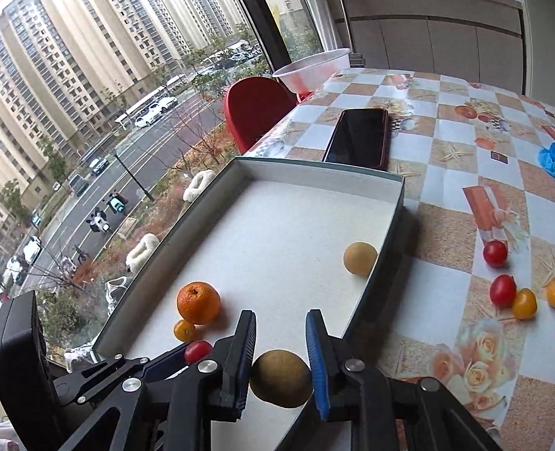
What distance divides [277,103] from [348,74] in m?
0.504

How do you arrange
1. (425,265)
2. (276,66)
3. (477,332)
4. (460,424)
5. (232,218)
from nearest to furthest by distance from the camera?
(460,424), (477,332), (425,265), (232,218), (276,66)

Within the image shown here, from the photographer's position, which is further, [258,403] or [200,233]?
[200,233]

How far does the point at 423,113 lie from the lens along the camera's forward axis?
326mm

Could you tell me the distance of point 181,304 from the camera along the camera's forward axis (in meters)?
0.190

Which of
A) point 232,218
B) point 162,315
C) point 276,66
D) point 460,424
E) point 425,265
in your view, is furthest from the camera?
point 276,66

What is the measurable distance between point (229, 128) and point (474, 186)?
84.0 cm

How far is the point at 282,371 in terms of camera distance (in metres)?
0.089

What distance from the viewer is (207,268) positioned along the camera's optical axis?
25.1 centimetres

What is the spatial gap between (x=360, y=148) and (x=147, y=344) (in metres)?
0.330

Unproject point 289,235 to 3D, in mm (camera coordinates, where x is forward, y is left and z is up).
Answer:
(245, -12, -10)

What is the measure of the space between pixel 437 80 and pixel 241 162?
46.4cm

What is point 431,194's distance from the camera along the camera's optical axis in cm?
22.4

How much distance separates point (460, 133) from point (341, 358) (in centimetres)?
35.1

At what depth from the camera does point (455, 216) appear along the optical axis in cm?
19.7

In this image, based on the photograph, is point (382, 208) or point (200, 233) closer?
point (382, 208)

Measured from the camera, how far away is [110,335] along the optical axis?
209 millimetres

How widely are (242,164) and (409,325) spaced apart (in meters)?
0.262

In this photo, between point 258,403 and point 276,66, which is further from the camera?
point 276,66

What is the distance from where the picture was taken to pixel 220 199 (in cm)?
31.1

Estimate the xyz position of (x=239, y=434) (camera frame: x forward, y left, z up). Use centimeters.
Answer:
(13.4, 2.8, -14.8)

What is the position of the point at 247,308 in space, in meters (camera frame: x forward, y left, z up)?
(0.205, 0.026, -0.070)

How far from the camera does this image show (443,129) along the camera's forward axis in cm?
28.7
